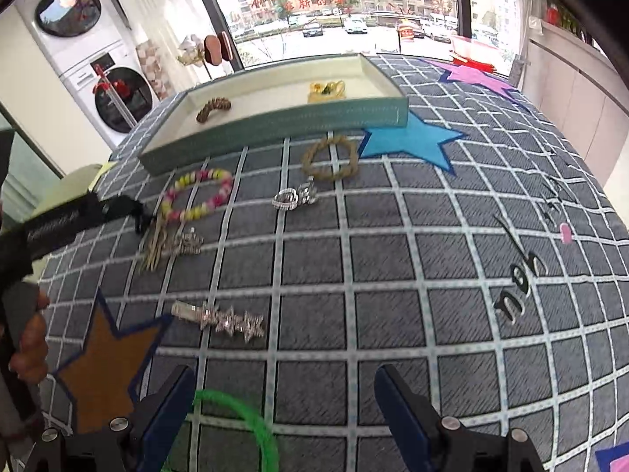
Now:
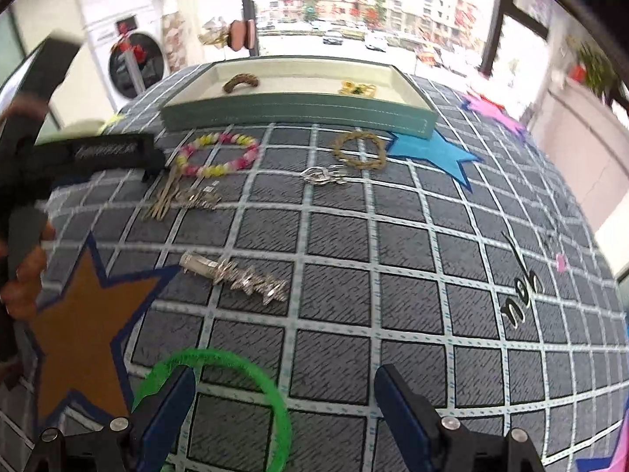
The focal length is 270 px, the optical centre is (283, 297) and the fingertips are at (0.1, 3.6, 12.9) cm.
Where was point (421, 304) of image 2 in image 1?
[399, 318]
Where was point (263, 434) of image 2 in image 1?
[255, 455]
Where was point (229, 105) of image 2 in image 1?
[202, 140]
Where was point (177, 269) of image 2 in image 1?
[172, 316]
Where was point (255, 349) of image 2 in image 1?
[242, 382]
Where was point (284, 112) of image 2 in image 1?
[254, 135]
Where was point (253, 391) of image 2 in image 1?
[243, 420]
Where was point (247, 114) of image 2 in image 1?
[220, 145]
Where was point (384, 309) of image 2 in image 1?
[360, 329]
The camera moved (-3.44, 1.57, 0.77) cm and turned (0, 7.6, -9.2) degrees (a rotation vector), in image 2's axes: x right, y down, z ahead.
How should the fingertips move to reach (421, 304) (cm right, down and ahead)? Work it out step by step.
In image 1: (399, 318)
Lens distortion: too large to triangulate
Estimated depth ≈ 13.5 cm
Right of the camera ≈ 7.6 cm
Down from the camera ≈ 0.4 cm
From the fingertips = (right, down, depth) - fingertips = (7.6, 0.4, 13.5) - (0.1, 3.6, 12.9) = (7.5, -3.2, 0.6) cm
Would closing now pinch that exact spot? no
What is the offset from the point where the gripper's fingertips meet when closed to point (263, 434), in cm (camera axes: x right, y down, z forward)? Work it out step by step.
In image 1: (255, 455)
Lens distortion: too large to triangulate
Estimated depth ≈ 11.0 cm
Right of the camera ≈ -0.9 cm
Down from the camera ≈ 6.1 cm
From the fingertips = (right, down, depth) - fingertips = (-0.9, 6.1, 11.0) - (0.1, 3.6, 12.9) = (-1.0, 2.5, -1.9) cm
Would closing now pinch that exact spot? no
